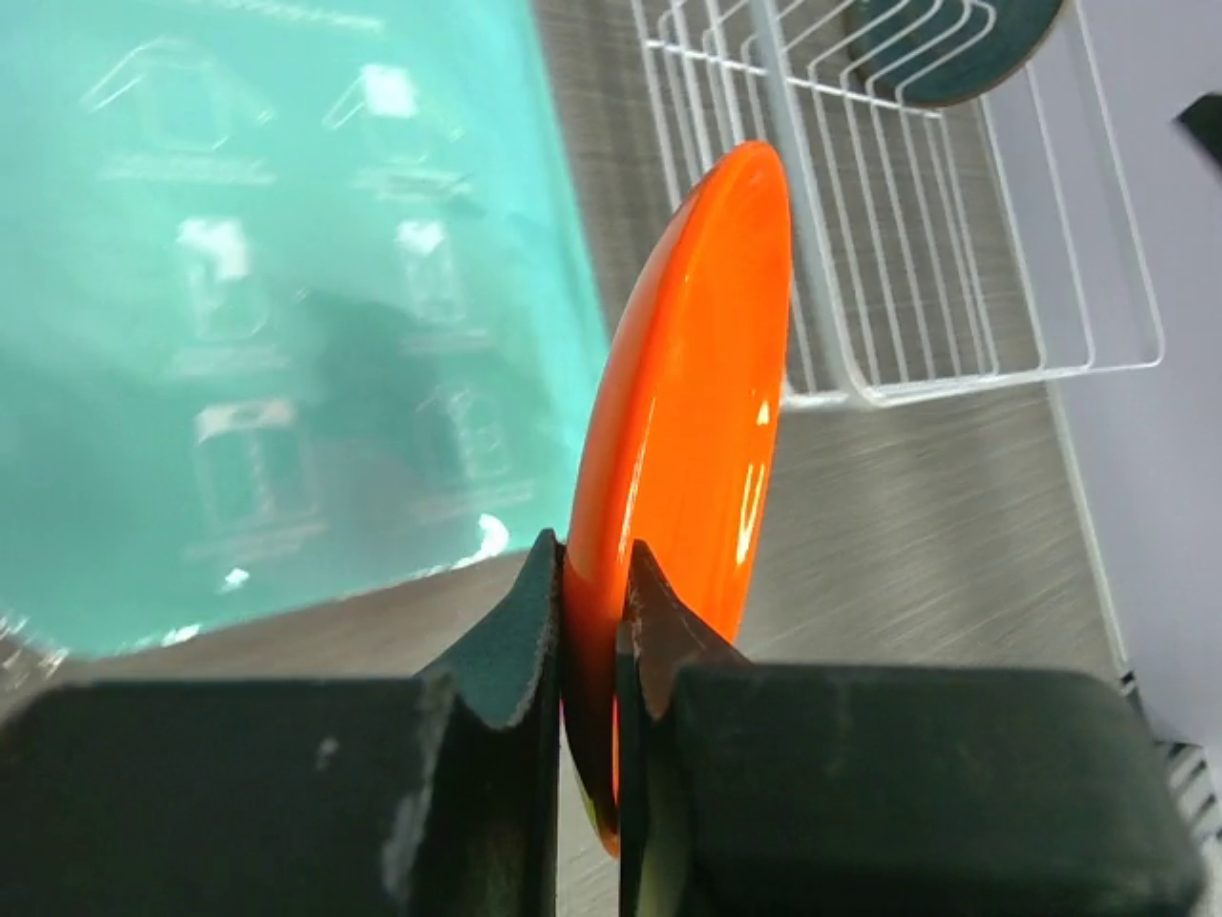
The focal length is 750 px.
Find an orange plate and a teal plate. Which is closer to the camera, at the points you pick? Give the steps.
Orange plate: pixel (697, 362), depth ≈ 19.0 cm
Teal plate: pixel (955, 39), depth ≈ 48.8 cm
Comparison: 19.0 < 48.8
Closer to the camera: orange plate
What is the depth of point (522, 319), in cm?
34.3
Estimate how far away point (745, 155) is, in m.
0.14
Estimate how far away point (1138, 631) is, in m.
0.67
